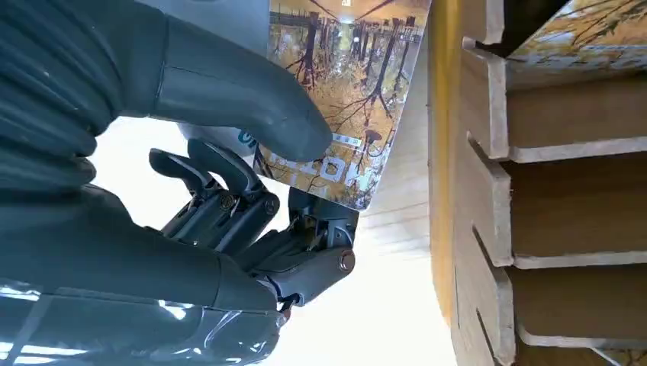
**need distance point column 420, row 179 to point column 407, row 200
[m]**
0.014 meters

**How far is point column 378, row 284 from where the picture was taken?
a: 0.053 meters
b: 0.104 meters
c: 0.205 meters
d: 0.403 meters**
c

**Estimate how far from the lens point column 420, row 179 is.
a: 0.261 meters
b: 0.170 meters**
b

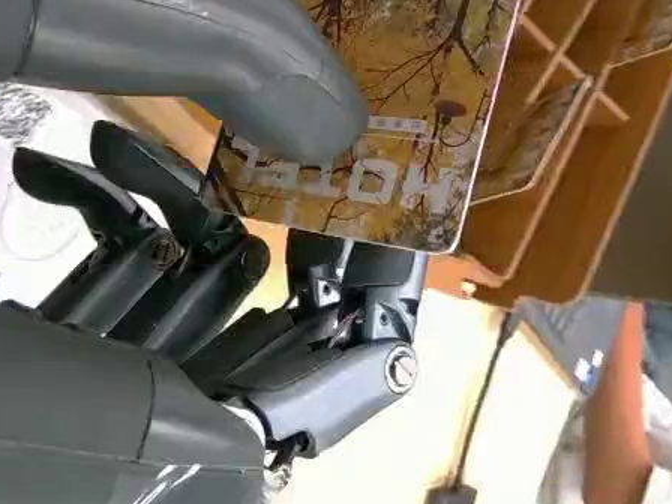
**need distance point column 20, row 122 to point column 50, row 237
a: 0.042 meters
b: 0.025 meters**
a

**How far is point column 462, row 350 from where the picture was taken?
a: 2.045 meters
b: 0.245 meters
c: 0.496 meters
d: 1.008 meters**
c

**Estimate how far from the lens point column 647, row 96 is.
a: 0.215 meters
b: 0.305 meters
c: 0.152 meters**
b

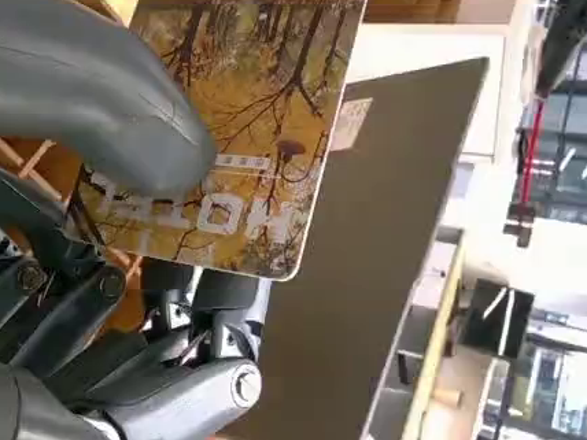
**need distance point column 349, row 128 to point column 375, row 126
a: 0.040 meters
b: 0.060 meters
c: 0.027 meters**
c

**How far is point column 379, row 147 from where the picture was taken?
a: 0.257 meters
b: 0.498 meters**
b

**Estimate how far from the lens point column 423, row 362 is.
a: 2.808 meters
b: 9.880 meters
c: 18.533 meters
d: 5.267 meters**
a

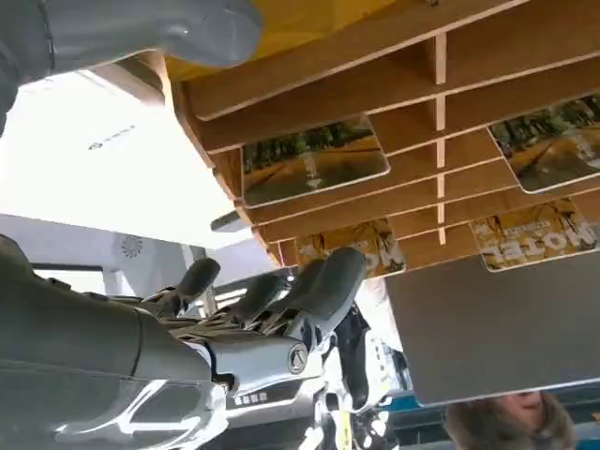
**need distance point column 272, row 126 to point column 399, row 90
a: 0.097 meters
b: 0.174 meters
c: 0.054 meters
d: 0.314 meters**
c

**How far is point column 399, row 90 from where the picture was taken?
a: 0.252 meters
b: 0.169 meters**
b

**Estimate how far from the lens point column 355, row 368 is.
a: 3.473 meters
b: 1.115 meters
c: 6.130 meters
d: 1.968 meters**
d

